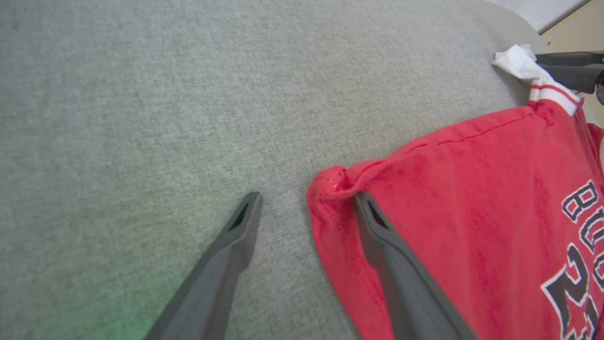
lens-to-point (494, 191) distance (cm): 13.5
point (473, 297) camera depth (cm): 10.5
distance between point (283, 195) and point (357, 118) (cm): 5.8
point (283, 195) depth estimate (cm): 9.5
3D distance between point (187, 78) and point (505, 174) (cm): 18.8
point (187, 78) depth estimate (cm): 9.9
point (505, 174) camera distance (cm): 14.3
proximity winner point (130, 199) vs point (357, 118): point (130, 199)
